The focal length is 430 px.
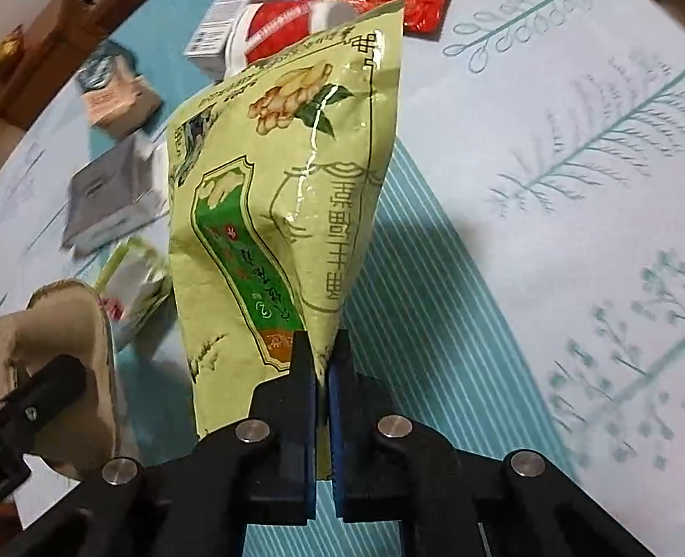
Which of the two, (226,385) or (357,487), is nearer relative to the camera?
(357,487)

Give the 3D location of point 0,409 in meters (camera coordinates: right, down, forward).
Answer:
(-0.125, 0.053, 0.117)

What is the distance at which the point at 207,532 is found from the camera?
0.178ft

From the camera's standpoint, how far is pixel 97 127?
0.903ft

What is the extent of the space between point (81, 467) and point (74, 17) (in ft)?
5.472

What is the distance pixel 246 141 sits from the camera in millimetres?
115

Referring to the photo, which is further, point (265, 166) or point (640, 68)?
point (640, 68)

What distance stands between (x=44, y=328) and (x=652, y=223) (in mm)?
264

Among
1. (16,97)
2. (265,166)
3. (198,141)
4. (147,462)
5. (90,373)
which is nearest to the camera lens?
(265,166)

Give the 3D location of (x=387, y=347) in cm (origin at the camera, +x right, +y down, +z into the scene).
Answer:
(1.9, 2.9, 17.8)

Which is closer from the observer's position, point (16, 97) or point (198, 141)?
point (198, 141)

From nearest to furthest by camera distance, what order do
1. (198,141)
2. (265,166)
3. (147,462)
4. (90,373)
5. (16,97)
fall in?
(265,166), (198,141), (90,373), (147,462), (16,97)

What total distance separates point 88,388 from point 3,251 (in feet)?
1.095

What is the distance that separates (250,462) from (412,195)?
0.143m

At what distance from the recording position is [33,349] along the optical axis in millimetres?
153

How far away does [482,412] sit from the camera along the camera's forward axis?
157 mm

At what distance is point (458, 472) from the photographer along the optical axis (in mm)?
68

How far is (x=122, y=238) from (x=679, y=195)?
0.323 m

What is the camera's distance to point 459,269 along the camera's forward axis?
0.173 meters

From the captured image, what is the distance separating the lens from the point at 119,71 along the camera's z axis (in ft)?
0.885

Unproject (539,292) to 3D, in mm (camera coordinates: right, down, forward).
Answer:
(78, 7, 158)

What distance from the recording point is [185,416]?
213mm

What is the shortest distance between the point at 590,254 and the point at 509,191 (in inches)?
1.73
